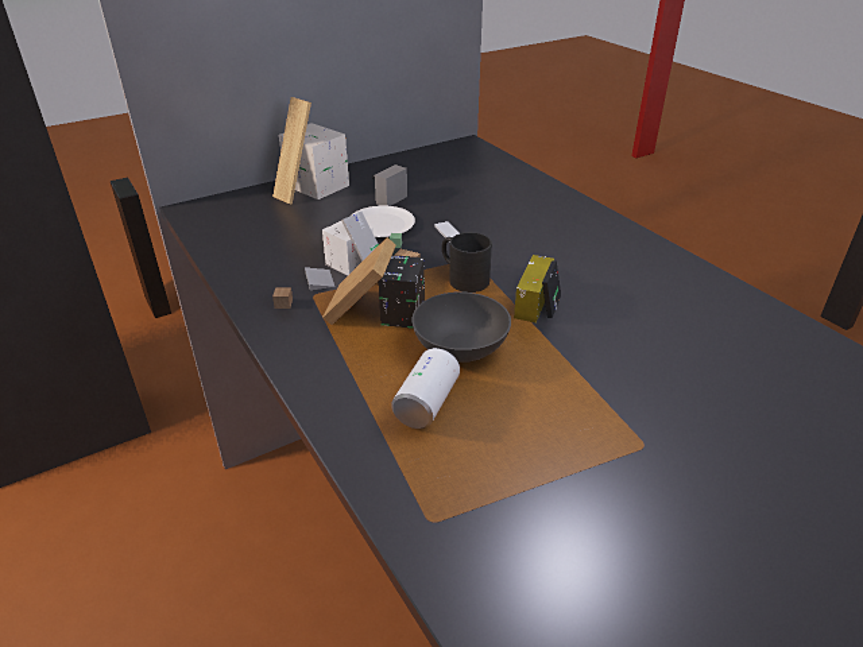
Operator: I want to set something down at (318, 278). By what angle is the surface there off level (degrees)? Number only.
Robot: 16
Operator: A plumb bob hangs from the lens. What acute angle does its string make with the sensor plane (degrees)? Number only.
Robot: 36
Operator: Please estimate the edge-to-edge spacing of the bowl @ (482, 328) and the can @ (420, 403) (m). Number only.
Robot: 0.01
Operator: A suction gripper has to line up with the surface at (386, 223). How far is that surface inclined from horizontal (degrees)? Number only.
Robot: 0
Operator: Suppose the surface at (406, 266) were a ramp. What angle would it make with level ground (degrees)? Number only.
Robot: 0
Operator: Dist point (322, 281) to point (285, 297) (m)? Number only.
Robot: 0.11
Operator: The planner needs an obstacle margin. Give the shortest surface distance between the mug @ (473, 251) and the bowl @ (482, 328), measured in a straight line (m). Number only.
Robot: 0.09
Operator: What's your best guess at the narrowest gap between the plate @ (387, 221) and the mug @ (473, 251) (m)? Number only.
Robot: 0.15
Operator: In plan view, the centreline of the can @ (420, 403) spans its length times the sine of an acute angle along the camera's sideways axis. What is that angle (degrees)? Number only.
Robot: 22
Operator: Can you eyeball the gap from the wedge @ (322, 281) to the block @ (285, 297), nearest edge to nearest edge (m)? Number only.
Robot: 0.04
